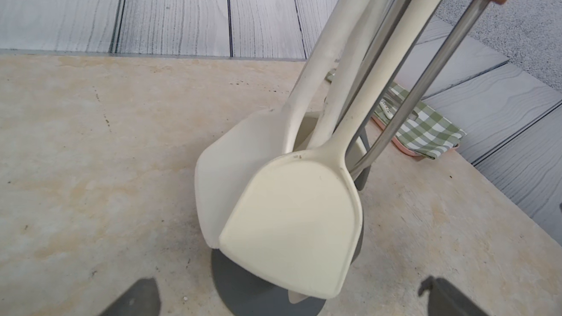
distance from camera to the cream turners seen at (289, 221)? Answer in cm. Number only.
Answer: 20
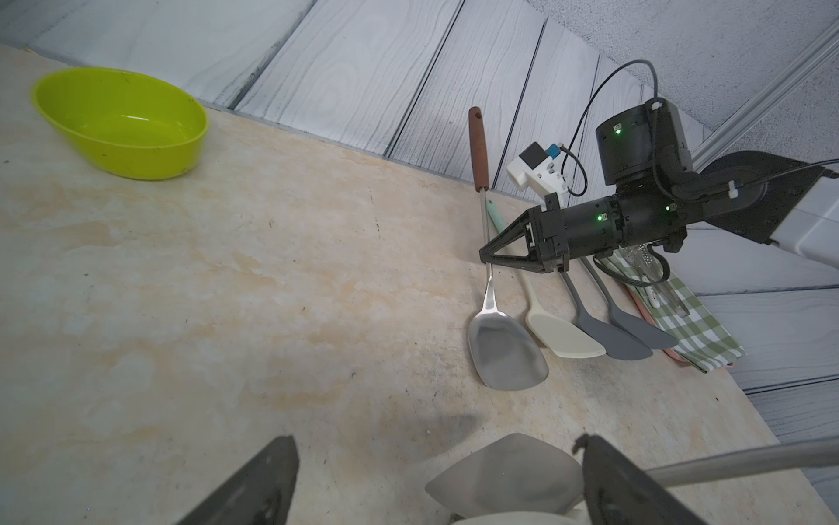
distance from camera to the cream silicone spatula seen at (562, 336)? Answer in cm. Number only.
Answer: 38
